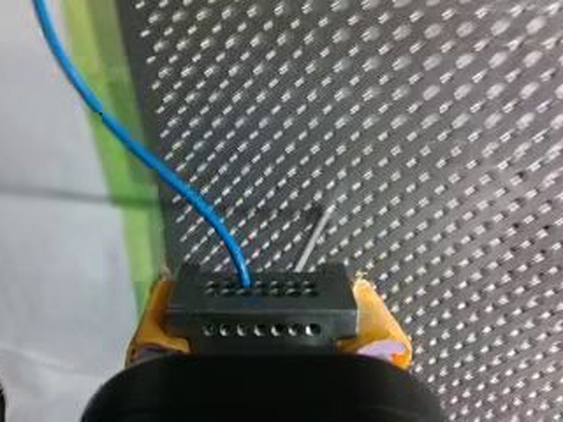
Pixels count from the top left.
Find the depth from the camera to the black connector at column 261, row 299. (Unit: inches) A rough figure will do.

4 inches.

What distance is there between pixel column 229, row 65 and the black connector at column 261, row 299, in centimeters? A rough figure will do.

32 centimeters.

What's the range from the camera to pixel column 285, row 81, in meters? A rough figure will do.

0.39 meters.

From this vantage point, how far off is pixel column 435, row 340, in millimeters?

455 millimeters.

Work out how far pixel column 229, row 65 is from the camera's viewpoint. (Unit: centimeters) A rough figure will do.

40 centimeters.

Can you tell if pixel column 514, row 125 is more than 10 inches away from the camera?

Yes.

